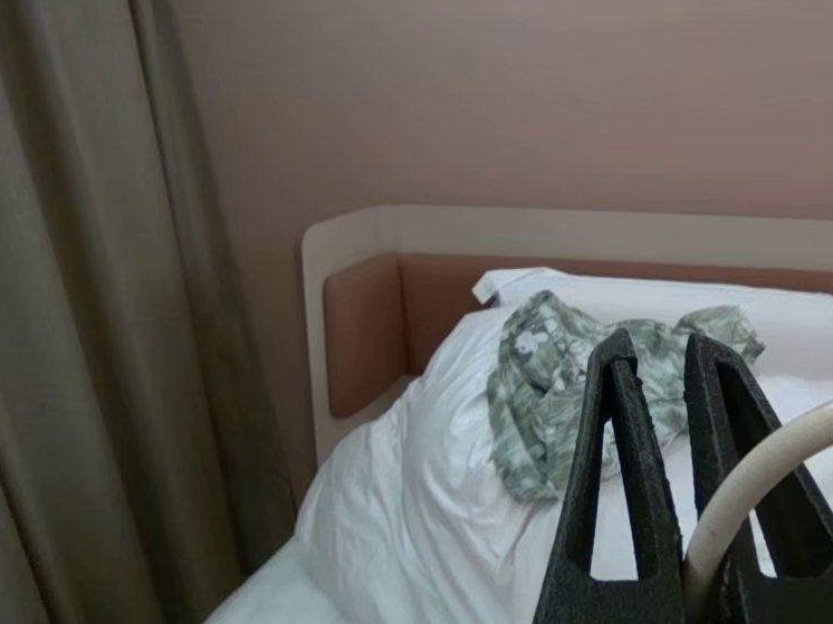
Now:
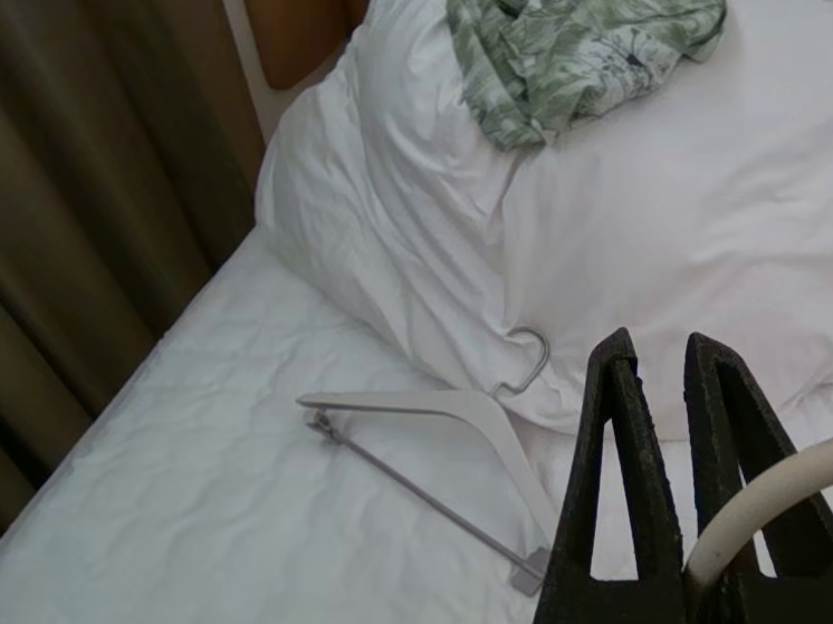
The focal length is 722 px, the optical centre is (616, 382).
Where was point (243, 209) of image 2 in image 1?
[285, 522]
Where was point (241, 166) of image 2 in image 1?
[291, 474]
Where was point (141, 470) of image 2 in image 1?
out of view
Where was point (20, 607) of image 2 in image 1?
out of view
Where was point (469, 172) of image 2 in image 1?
[489, 519]
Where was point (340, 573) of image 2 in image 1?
out of view
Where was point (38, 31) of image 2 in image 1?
[153, 362]
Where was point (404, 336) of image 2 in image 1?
out of view
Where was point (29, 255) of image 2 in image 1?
[81, 547]
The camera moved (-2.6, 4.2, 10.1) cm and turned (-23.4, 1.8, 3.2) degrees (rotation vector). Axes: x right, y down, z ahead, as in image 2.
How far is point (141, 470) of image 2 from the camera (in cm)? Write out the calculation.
Same point in image 1: out of view, so can't triangulate
Estimated depth ≈ 84.4 cm
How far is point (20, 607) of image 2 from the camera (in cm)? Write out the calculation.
Same point in image 1: out of view, so can't triangulate
Estimated depth ≈ 72.0 cm
